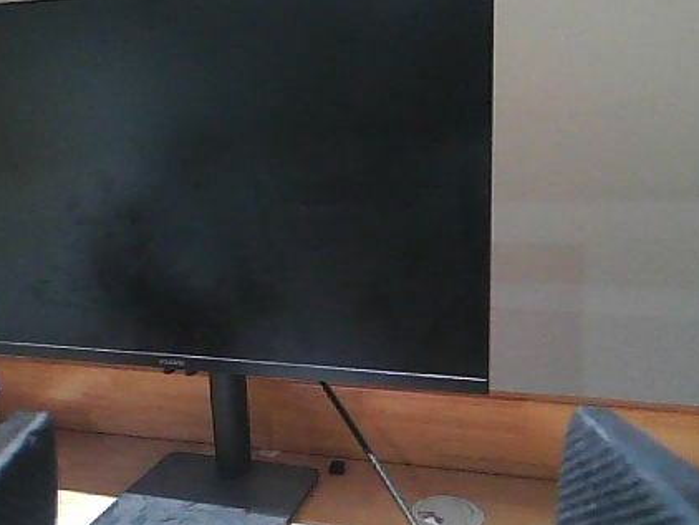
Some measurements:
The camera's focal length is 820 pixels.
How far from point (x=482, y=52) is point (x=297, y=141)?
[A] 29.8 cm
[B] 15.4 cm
B
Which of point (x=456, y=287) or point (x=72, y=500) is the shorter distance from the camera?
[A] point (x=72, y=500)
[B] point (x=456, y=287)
B
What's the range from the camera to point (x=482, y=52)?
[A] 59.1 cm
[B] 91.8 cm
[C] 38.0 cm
A
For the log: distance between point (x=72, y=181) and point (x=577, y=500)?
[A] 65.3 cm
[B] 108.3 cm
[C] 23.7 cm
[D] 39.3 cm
A
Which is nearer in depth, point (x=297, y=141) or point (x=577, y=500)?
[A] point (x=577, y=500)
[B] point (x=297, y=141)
A
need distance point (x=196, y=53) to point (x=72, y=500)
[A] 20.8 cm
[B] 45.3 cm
B
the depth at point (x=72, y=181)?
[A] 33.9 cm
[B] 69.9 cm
B
